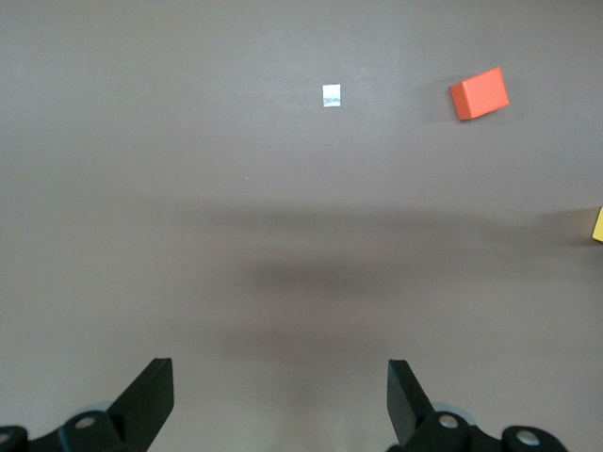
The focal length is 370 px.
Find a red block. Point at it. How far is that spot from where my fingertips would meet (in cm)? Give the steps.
Where the fingertips would meet: pixel (281, 368), depth ≈ 16.4 cm
Red block: pixel (480, 94), depth ≈ 46.8 cm
Forward = object depth - fingertip depth = 46.8 - 16.4 = 30.4 cm
Right of the fingertips ≈ 23.8 cm
Down from the fingertips ≈ -23.7 cm
Straight-line distance = √(forward² + right² + down²) = √(30.4² + 23.8² + (-23.7)²) = 45.3 cm
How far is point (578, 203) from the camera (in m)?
0.539
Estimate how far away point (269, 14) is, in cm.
49.8
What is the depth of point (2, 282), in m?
0.615
